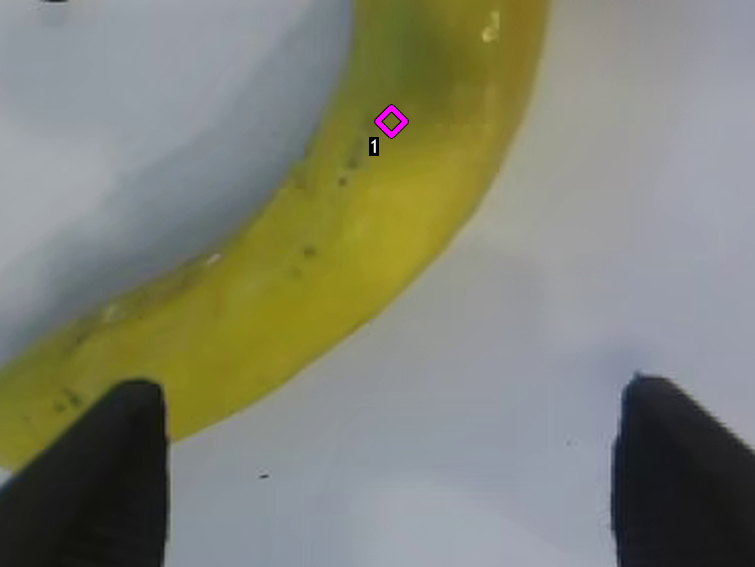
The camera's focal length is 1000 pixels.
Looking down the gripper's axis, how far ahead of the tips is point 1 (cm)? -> Approx. 6.2 cm.
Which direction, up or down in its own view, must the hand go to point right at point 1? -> Up in the wrist-cam view.
